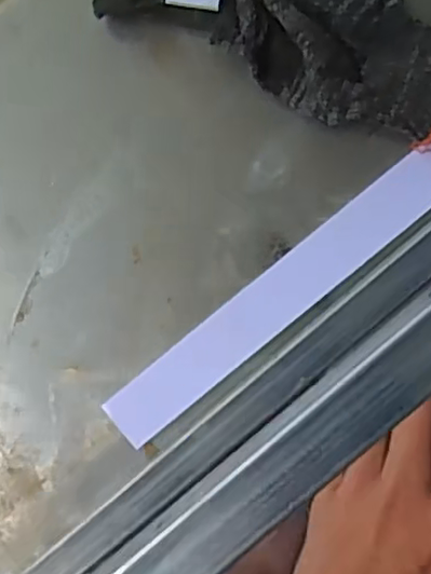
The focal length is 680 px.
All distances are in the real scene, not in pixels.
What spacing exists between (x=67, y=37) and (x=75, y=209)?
90mm

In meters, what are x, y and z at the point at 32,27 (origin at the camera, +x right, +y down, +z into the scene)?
(-0.096, -0.136, 0.343)

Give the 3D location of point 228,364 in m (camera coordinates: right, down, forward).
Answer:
(0.007, 0.039, 0.350)

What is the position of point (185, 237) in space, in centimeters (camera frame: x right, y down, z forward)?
(-1.6, -2.6, 35.3)

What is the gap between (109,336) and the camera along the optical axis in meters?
0.35

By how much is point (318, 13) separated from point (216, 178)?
0.10 metres

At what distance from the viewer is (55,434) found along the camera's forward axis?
0.35 metres

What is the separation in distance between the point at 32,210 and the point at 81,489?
0.14 m

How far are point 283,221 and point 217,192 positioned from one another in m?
0.04

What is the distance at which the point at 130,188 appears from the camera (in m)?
0.35

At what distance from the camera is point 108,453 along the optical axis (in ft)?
1.14

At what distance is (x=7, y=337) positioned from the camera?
13.72 inches

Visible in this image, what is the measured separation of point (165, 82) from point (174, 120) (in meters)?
0.02

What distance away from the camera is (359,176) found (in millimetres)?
347

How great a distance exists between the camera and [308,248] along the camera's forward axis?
34.7cm

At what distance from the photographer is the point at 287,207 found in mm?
349

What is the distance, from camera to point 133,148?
0.35 m

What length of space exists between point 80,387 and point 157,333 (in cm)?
4.8
